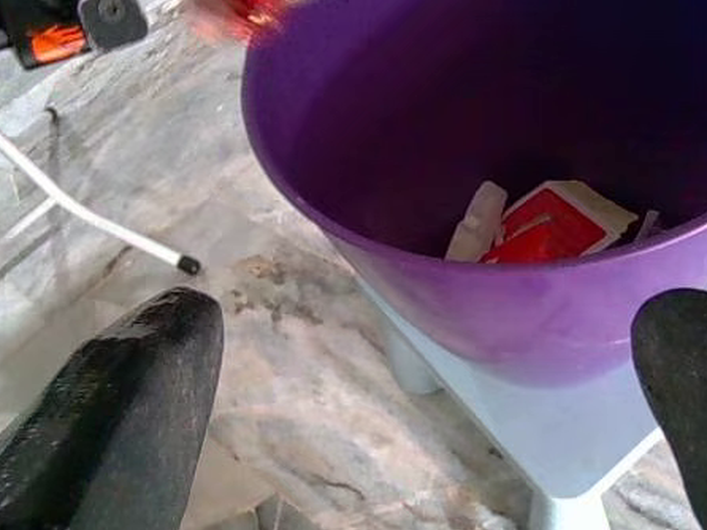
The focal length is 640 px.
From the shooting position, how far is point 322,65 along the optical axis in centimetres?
39.8

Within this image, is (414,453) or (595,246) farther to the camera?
(414,453)

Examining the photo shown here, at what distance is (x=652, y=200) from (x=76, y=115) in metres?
1.186

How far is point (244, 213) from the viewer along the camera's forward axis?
3.509 feet

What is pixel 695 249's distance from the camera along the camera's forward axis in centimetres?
22.4

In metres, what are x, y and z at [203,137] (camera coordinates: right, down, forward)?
(-0.273, -0.232, 1.186)

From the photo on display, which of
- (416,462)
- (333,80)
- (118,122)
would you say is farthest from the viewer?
(118,122)

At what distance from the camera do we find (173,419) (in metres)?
0.079

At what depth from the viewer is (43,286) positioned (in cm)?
113.4

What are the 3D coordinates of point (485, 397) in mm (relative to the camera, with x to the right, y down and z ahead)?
(111, 112, 542)

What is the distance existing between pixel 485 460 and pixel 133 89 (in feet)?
3.276

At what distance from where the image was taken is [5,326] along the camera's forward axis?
1.118m

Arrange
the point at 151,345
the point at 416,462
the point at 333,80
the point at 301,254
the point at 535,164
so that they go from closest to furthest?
the point at 151,345 → the point at 333,80 → the point at 535,164 → the point at 416,462 → the point at 301,254

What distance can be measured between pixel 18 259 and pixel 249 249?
1.533ft

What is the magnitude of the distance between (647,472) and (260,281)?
1.934 feet

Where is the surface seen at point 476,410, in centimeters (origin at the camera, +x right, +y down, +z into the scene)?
(10.3, 12.3, 54.2)

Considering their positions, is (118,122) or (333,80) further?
(118,122)

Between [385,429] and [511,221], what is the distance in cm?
39.3

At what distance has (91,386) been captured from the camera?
6.7 cm

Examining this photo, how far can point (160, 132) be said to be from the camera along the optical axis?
1.227 meters

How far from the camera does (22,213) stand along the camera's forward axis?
1.237 metres

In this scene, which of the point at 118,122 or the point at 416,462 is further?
the point at 118,122
